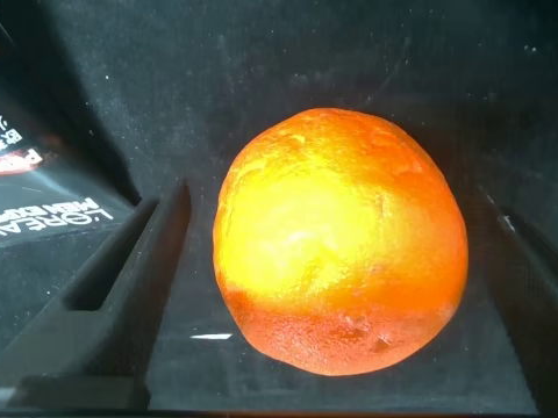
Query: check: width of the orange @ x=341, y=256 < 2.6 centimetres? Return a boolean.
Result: False
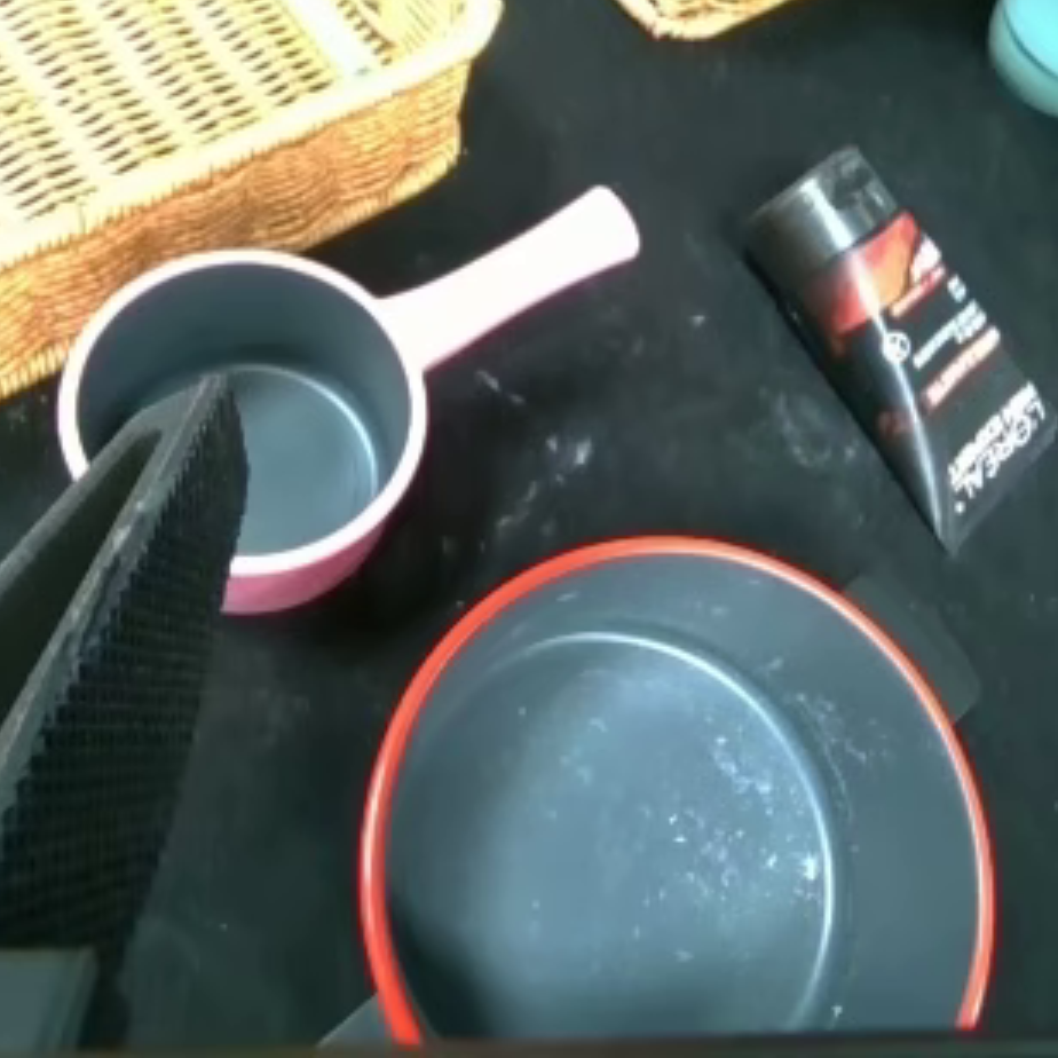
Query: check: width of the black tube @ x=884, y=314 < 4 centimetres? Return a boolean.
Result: False
